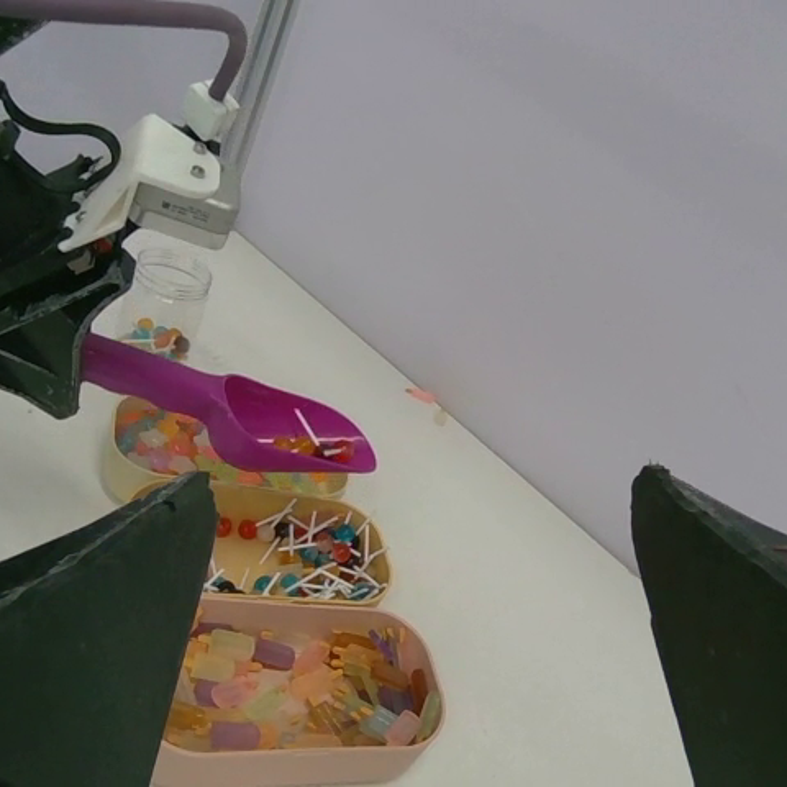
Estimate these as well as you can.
Left or right of the claw is the magenta plastic scoop @ <250, 413>? -> I'm going with left.
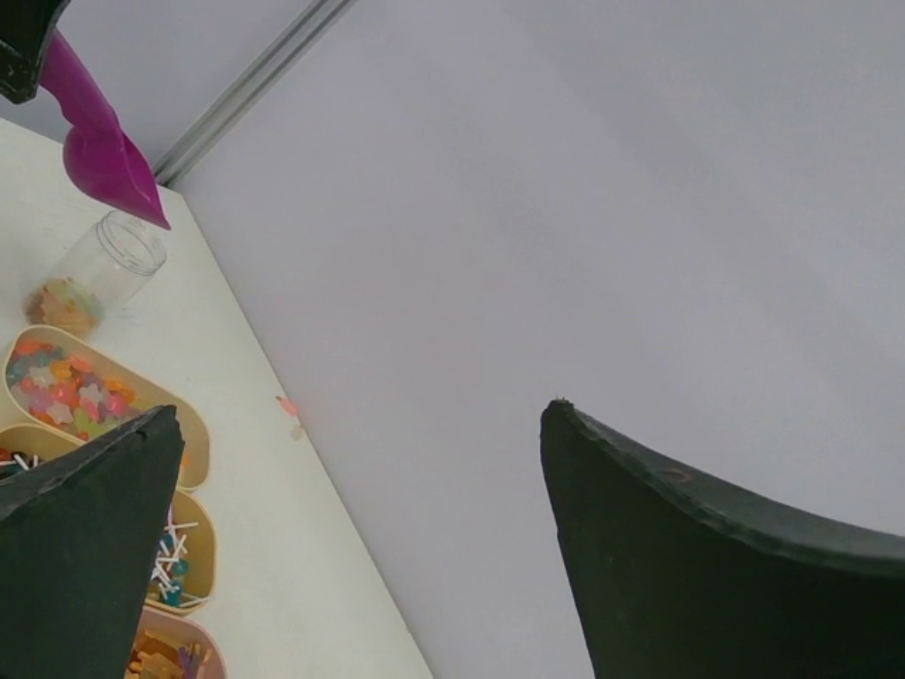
Left or right of the claw is the jar @ <115, 258>? -> I'm going with left.
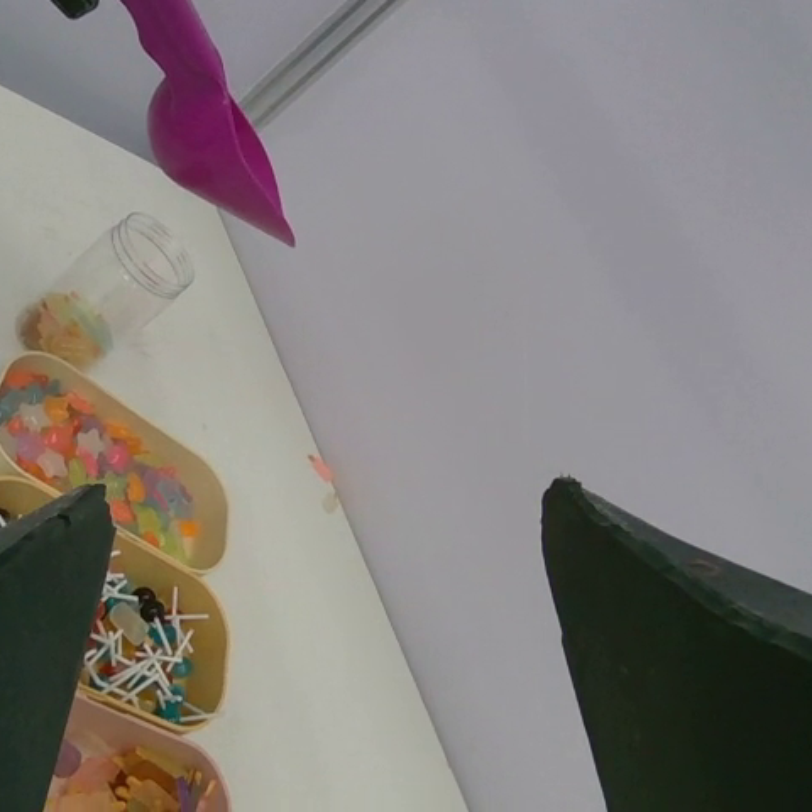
Left or right of the claw is the scoop @ <207, 148>? -> I'm going with left.
